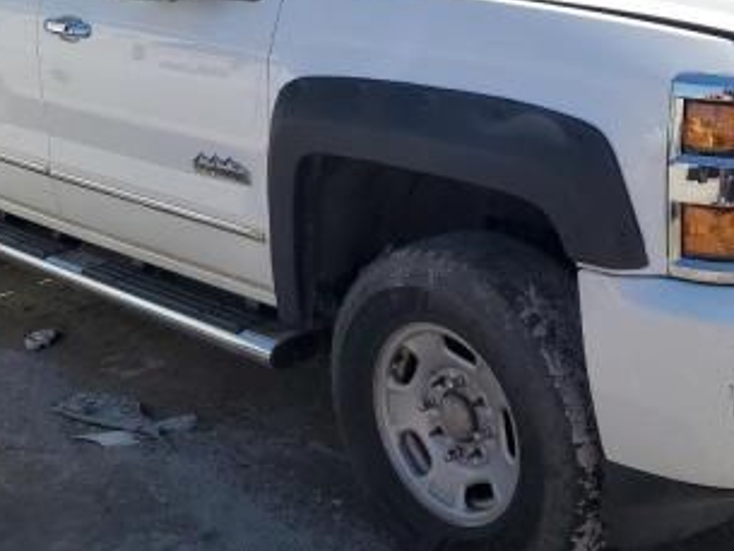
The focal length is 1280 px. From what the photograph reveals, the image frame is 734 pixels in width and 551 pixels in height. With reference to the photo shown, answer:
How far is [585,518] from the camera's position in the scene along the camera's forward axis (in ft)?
9.72

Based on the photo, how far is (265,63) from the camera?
11.4 ft

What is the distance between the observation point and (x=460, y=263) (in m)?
3.03

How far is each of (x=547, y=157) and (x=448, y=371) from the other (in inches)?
29.3

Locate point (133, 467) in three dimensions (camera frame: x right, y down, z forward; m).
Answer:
(-0.74, 0.60, 4.14)

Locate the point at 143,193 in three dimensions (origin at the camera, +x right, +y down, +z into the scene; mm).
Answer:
(-712, -263, 4105)

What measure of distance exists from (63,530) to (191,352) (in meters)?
1.36

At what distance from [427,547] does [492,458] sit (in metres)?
0.32

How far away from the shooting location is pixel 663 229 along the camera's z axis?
2.60 metres

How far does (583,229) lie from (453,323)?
48cm

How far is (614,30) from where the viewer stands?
267 centimetres

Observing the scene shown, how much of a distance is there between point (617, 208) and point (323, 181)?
1.07 meters

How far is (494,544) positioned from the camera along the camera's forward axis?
125 inches

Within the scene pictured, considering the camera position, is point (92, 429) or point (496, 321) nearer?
point (496, 321)

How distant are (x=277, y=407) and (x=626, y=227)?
214 centimetres

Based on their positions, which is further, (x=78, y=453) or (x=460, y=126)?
(x=78, y=453)

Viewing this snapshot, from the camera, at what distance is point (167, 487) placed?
157 inches

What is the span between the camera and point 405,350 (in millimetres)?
3327

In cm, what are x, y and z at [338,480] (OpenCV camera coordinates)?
(-9, 62, 395)

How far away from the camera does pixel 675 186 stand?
2558 mm

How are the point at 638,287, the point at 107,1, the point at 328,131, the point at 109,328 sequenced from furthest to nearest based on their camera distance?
1. the point at 109,328
2. the point at 107,1
3. the point at 328,131
4. the point at 638,287

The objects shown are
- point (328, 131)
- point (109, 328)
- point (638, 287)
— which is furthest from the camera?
point (109, 328)

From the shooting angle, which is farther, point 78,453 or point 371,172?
point 78,453
